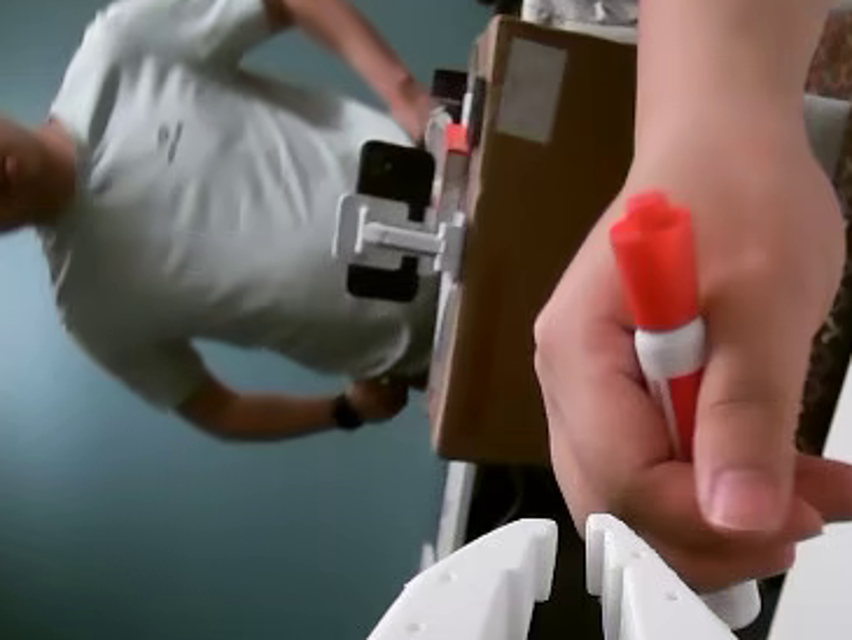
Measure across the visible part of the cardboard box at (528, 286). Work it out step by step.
Physical span ≈ 46.2 cm
Edge pixels: (506, 463), (561, 30)
Span in the image = sqrt((561 - 506)^2 + (463 - 30)^2) = 436 px
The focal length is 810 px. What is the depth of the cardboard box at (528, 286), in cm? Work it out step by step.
Depth = focal length * physical span / span in the image = 810 * 46.2 / 436 = 85.8 cm
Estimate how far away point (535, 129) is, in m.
0.839
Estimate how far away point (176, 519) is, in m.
3.793
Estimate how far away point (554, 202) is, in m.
0.864
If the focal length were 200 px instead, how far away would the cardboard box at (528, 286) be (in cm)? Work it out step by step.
Depth = focal length * physical span / span in the image = 200 * 46.2 / 436 = 21.2 cm
